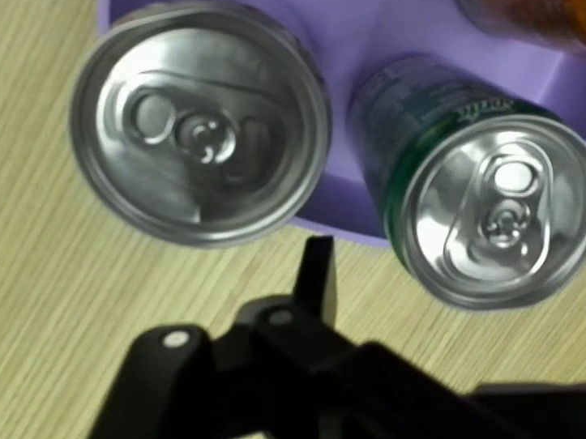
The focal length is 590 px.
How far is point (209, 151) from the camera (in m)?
0.128
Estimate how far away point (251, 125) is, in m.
0.127
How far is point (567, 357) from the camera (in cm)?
30.9
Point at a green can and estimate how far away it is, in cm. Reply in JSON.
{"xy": [481, 172], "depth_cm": 14.4}
